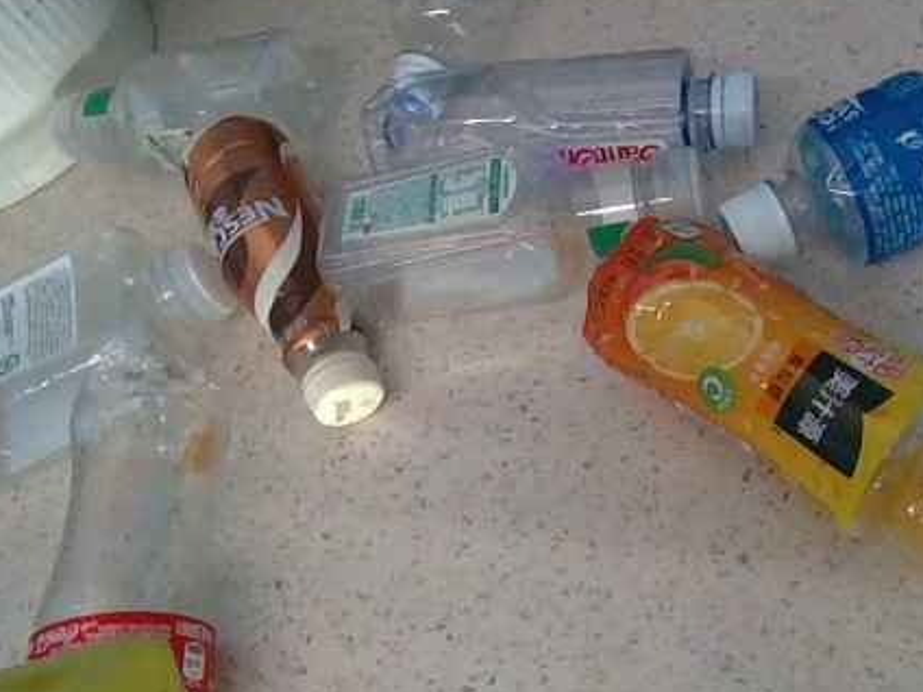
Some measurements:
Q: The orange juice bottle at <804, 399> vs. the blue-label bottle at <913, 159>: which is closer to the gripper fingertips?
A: the orange juice bottle
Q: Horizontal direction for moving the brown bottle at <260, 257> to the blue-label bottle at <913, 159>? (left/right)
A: right
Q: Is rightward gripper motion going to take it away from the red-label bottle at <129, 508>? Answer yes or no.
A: yes
